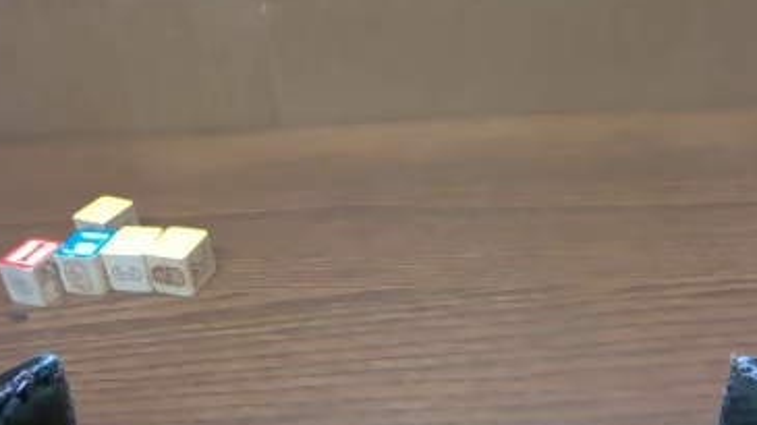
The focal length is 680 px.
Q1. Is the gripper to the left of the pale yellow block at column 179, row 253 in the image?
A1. No.

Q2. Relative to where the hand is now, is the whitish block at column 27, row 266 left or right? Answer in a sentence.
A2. Measured against the claw, the whitish block at column 27, row 266 lies left.

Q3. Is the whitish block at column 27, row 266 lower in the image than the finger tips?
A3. No.

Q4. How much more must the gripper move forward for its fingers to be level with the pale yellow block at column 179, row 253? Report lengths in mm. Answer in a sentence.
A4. For the fingertips to be even with the pale yellow block at column 179, row 253, the arm must advance 275 mm.

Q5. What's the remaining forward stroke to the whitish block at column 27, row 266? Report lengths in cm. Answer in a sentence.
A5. Along the tool axis, the whitish block at column 27, row 266 sits beyond the tool tip by 27.2 cm.

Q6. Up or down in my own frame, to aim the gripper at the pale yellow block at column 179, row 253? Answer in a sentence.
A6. In the gripper's frame, pointing straight at the pale yellow block at column 179, row 253 requires the gripper to move down.

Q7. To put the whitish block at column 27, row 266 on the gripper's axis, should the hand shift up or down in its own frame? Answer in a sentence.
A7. In the gripper's own frame, pointing straight at the whitish block at column 27, row 266 requires the gripper to move down.

